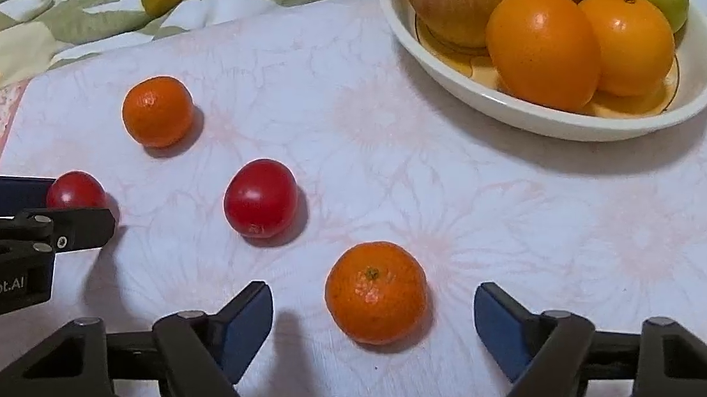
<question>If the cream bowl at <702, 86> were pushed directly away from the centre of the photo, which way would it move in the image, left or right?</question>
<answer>Right</answer>
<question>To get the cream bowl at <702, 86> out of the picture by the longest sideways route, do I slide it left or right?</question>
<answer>Left</answer>
